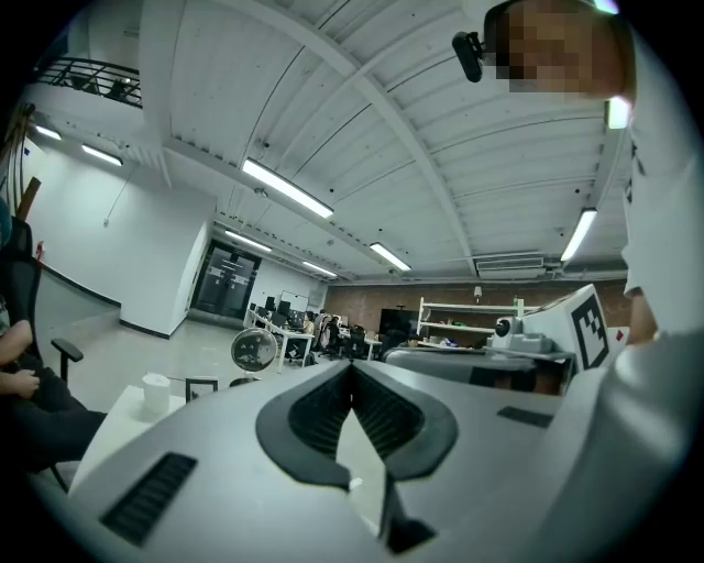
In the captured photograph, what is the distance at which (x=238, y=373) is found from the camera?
214.8cm

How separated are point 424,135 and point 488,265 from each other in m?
2.678

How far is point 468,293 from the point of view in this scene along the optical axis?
342.9cm

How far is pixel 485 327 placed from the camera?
2.900 m

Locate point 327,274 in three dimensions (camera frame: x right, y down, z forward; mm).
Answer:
(-796, -242, 5452)

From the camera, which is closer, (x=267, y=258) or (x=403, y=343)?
(x=403, y=343)

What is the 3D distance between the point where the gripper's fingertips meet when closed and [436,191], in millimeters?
2015

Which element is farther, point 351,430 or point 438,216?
point 438,216

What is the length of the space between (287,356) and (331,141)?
156.22 inches

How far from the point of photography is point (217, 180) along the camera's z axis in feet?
6.988

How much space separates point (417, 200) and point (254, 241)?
142.91 inches

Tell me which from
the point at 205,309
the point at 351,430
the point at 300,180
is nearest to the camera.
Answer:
the point at 351,430

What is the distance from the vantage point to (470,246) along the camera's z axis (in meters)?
2.721

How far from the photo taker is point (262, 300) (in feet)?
15.171

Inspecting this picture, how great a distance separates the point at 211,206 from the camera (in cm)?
259.3

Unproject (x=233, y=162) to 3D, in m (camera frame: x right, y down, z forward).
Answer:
(-1.655, -1.688, 1.749)

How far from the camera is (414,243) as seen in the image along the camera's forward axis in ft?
10.332

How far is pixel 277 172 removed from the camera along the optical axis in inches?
76.00

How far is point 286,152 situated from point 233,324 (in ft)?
16.348

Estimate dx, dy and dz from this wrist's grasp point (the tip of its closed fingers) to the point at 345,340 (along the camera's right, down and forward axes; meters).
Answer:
(-0.167, 1.697, 4.674)

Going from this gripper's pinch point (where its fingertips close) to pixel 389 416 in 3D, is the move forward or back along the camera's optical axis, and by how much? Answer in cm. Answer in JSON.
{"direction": "back", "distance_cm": 4.1}

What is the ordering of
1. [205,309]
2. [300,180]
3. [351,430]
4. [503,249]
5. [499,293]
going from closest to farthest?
[351,430]
[300,180]
[503,249]
[499,293]
[205,309]

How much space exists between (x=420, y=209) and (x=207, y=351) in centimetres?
435.6

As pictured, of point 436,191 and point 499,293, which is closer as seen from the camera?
point 436,191

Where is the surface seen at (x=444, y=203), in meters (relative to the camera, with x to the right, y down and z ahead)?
(1.101, -0.917, 1.703)

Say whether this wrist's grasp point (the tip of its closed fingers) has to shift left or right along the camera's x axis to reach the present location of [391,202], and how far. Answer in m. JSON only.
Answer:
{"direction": "right", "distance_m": 0.559}

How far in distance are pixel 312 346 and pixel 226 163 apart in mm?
3621
